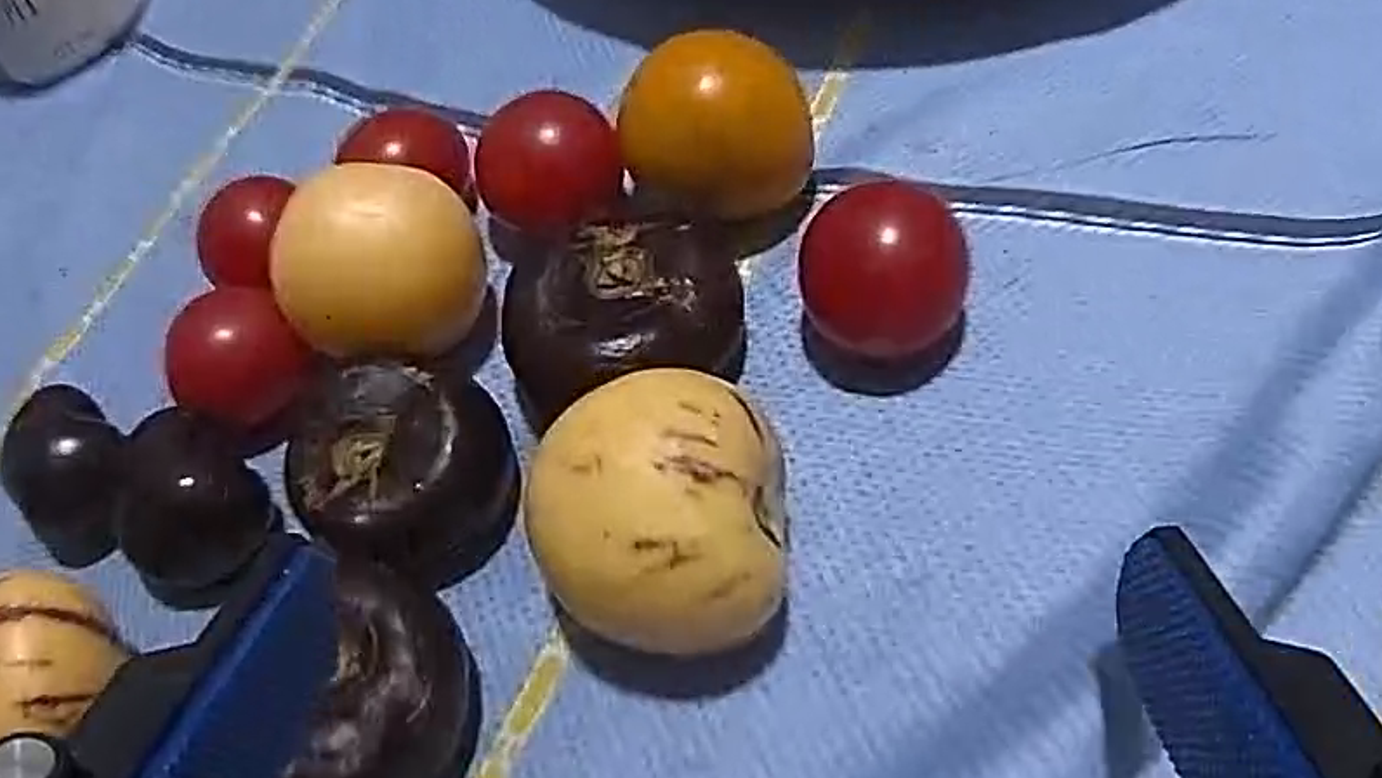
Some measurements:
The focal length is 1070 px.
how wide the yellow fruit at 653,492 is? 3.7 cm
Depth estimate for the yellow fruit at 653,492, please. 13.8 cm
